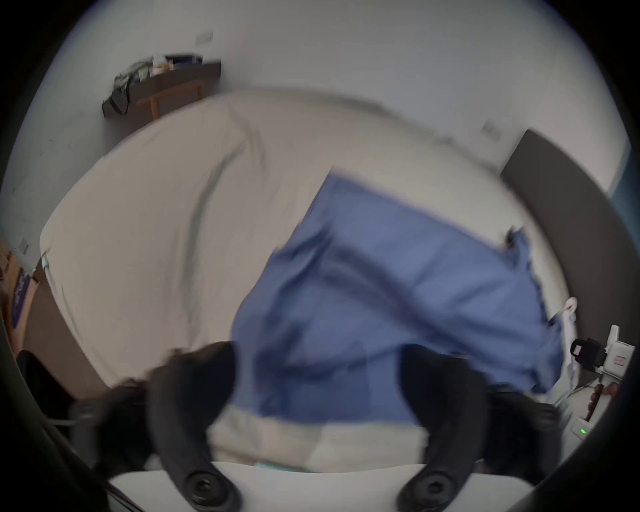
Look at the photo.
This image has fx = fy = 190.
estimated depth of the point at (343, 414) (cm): 14
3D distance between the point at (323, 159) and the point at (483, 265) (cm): 38
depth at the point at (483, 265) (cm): 27
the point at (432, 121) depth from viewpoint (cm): 90
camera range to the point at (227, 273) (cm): 19
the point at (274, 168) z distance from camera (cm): 31
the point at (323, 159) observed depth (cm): 36
